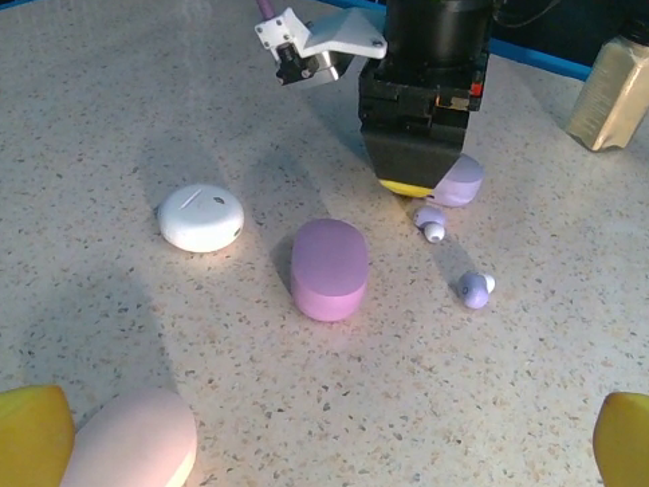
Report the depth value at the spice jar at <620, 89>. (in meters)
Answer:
0.403 m
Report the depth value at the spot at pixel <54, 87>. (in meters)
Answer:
0.413 m
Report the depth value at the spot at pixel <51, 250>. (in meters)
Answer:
0.288 m
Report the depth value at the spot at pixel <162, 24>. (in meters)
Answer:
0.529 m
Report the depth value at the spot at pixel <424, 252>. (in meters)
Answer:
0.324 m
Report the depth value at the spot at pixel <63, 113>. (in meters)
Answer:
0.387 m
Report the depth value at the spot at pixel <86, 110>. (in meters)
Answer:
0.394 m
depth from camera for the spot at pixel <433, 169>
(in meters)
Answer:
0.314 m
